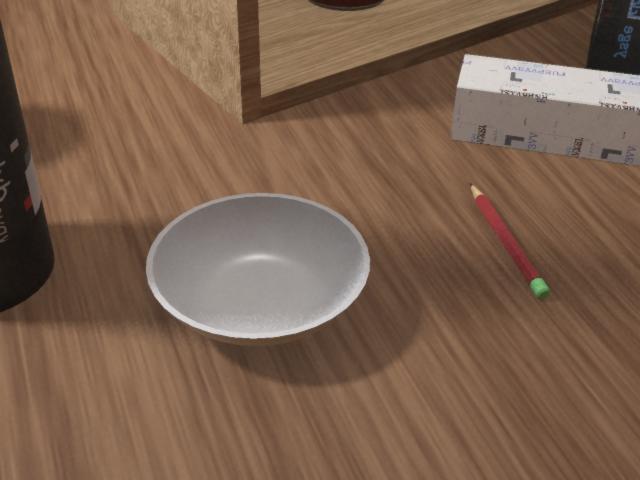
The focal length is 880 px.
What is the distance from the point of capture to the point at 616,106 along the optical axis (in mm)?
523

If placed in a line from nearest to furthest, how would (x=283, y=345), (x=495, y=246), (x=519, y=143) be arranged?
(x=283, y=345), (x=495, y=246), (x=519, y=143)

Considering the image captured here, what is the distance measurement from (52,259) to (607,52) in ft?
1.253

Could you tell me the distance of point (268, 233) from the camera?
46.8 cm

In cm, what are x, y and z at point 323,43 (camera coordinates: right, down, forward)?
(0.3, -14.2, 63.4)

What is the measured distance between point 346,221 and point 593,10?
0.385 metres

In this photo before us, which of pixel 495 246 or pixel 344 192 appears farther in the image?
pixel 344 192

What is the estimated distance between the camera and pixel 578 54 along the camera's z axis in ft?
2.161

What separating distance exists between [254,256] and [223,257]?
1.6 centimetres

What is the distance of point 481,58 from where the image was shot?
0.568 m

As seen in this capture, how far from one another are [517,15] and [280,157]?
9.97 inches

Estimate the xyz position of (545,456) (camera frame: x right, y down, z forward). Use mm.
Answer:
(95, 92, 372)

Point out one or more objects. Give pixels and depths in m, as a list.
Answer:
- bowl (258, 268): 0.457 m

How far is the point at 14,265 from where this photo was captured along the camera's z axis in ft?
1.399

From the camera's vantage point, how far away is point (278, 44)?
632 millimetres

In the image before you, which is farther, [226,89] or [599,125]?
[226,89]

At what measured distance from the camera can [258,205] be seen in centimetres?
46.7

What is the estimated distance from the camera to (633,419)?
1.275ft
